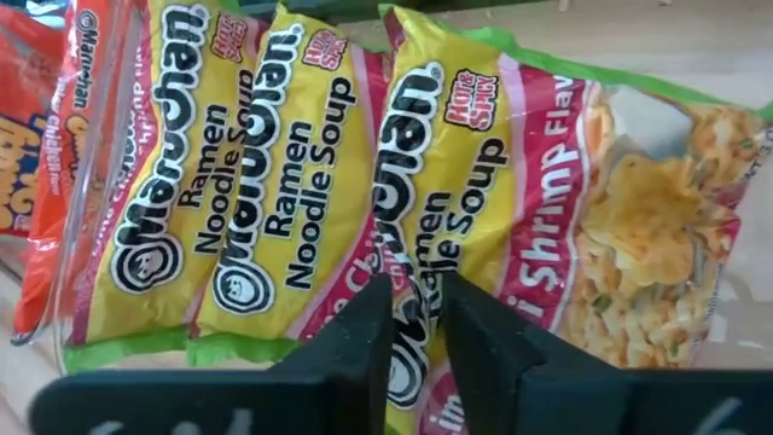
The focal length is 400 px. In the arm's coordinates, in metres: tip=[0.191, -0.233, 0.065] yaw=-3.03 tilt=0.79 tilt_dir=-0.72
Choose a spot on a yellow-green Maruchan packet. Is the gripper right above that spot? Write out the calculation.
Yellow-green Maruchan packet: at (298, 259)
Spot straight below the gripper: (423, 287)
Error right in the picture: about -0.031 m
Error up in the picture: about 0.009 m
Picture right, in the arm's axes = (cos(yaw), sin(yaw)) = (cos(-3.03), sin(-3.03)) = (-0.994, -0.111)
Picture up, in the arm's axes = (-sin(yaw), cos(yaw)) = (0.111, -0.994)
Move = error right * picture right + error up * picture up = -0.031 * (-0.994, -0.111) + 0.009 * (0.111, -0.994) = (0.032, -0.006) m
Target = tip + move = (0.191, -0.233) + (0.032, -0.006) = (0.223, -0.239) m
Length of the move = sqrt(0.032^2 + (-0.006)^2) = 0.033 m
Lined up (within 0.02 m)? 0.033 >= 0.02, so no
